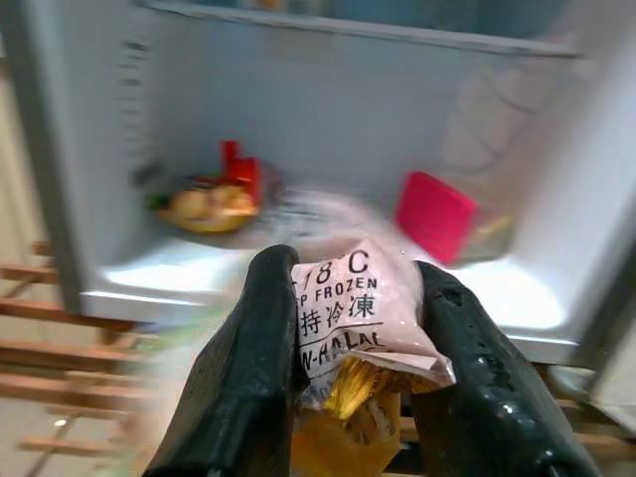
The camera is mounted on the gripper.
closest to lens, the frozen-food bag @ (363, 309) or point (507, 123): the frozen-food bag @ (363, 309)
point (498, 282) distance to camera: 14 in
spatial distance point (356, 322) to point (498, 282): 12 in
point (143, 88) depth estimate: 13 in
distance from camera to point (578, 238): 12 in
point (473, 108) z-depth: 16 in
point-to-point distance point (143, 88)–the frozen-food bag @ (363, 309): 13 in
